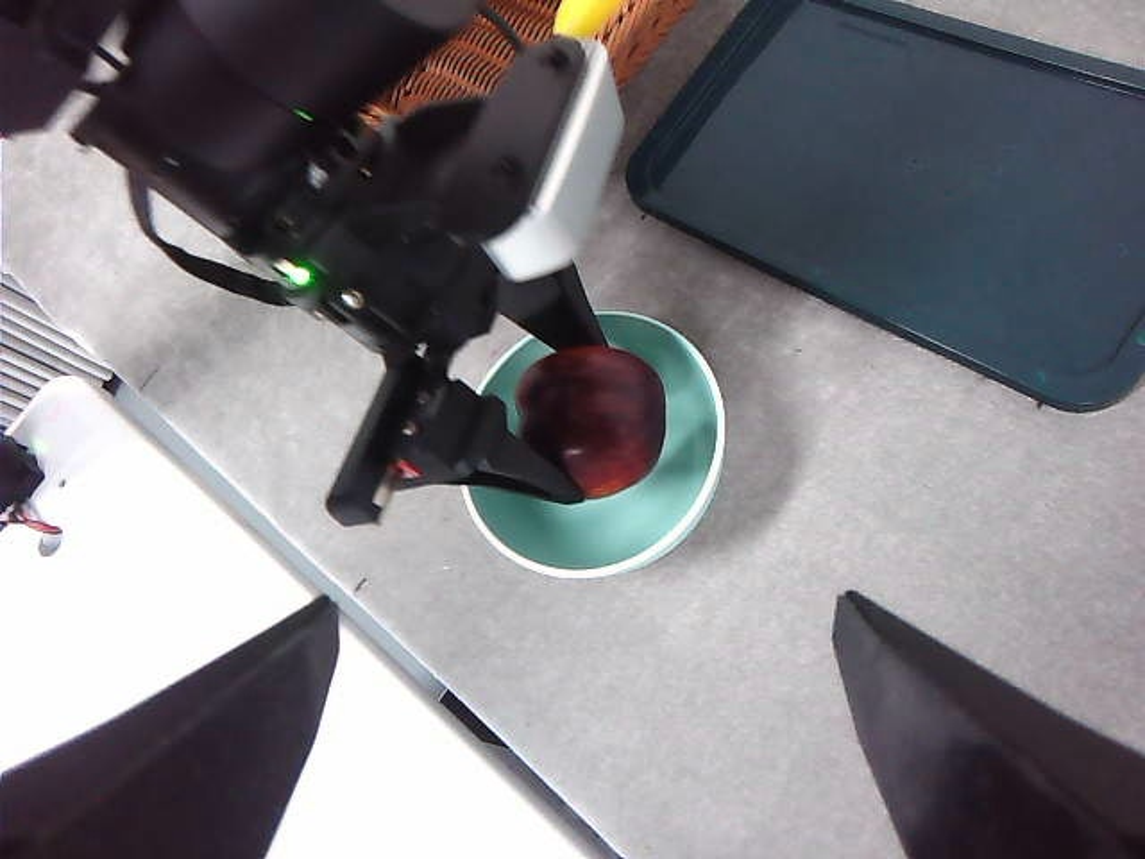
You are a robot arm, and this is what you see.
The plum is roughly 0.057 metres across.
From the lens, the teal bowl is about 0.355 metres away.
Comparing how far the plum and the black tray are from the camera, the nearer is the plum.
